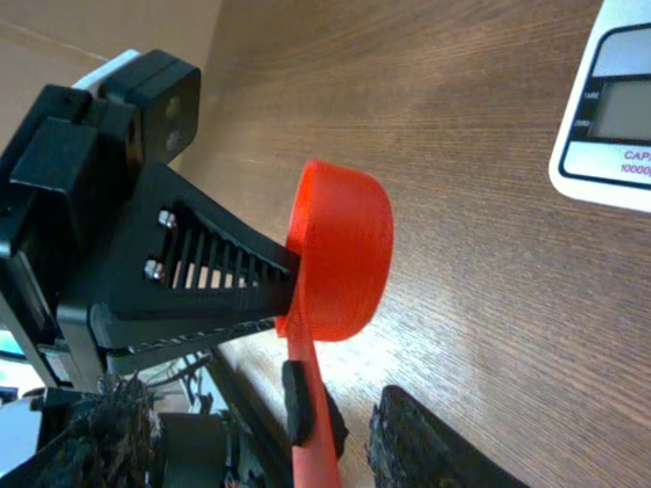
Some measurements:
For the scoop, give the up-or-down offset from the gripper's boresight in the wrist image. 16 mm up.
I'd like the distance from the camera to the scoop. 136 mm.
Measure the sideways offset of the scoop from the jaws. 22 mm to the right.
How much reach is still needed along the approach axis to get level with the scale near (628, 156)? 85 mm.
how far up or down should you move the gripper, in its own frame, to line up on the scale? 34 mm up.
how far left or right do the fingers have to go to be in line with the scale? 130 mm to the right.
